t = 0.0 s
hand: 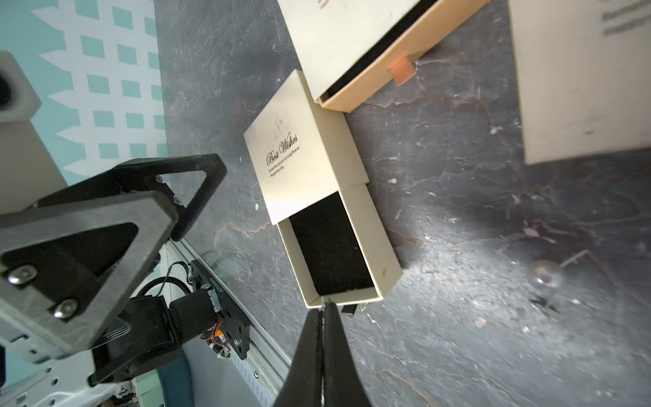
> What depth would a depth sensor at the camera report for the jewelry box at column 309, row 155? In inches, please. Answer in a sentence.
The image puts the jewelry box at column 309, row 155 at a depth of 5.9 inches.
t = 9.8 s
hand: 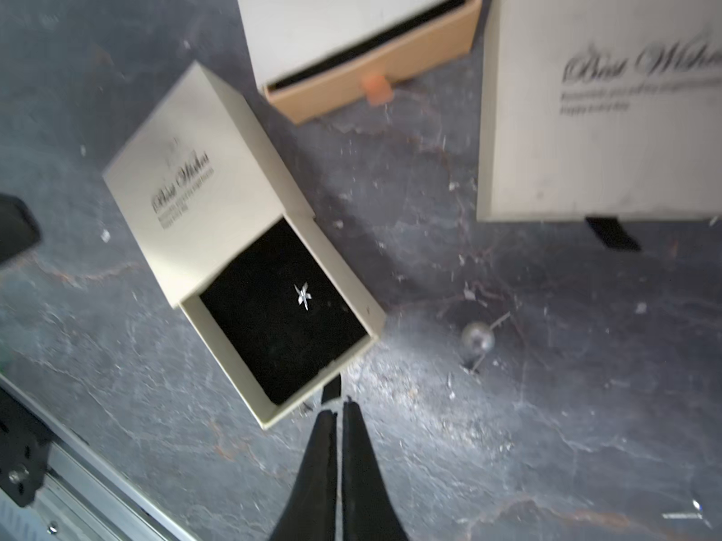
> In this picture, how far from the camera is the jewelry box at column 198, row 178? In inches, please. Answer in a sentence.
The jewelry box at column 198, row 178 has a depth from the camera of 5.4 inches.
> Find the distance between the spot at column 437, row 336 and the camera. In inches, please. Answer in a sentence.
The image puts the spot at column 437, row 336 at a depth of 6.1 inches.
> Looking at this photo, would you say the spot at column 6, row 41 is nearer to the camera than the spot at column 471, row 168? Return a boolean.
False
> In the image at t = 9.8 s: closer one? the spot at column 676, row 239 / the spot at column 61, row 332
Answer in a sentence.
The spot at column 676, row 239 and the spot at column 61, row 332 differ in depth, and the closer of them is the spot at column 676, row 239.
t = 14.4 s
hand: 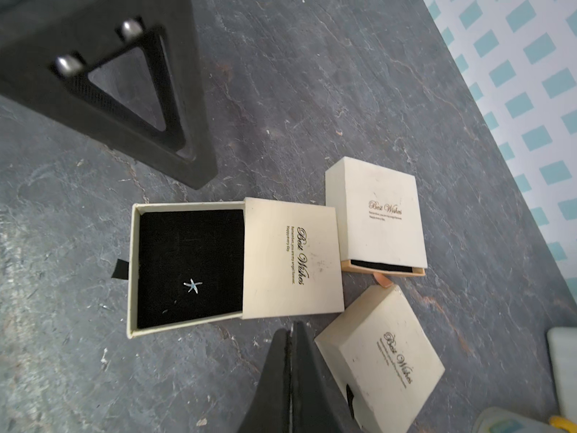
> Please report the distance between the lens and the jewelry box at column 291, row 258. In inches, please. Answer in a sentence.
Seen from the camera, the jewelry box at column 291, row 258 lies at a depth of 7.2 inches.
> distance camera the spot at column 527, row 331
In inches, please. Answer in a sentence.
Seen from the camera, the spot at column 527, row 331 lies at a depth of 12.9 inches.
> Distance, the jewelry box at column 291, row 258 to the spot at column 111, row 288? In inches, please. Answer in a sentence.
The distance of the jewelry box at column 291, row 258 from the spot at column 111, row 288 is about 4.9 inches.
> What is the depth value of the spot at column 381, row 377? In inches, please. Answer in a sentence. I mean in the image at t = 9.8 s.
The spot at column 381, row 377 has a depth from the camera of 6.4 inches.
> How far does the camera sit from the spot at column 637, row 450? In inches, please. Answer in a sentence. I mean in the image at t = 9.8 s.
From where the picture was taken, the spot at column 637, row 450 is about 5.5 inches away.
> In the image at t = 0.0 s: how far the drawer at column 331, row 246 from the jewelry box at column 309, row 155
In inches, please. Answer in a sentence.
Between the drawer at column 331, row 246 and the jewelry box at column 309, row 155, the distance is 2.7 inches.
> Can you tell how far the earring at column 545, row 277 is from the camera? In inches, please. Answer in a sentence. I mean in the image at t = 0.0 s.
The range from the camera to the earring at column 545, row 277 is 3.9 inches.
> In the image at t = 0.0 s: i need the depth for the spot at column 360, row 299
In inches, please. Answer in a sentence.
The spot at column 360, row 299 sits 5.7 inches from the camera.
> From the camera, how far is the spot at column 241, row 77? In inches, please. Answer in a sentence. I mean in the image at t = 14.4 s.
The estimated depth of the spot at column 241, row 77 from the camera is 9.9 inches.
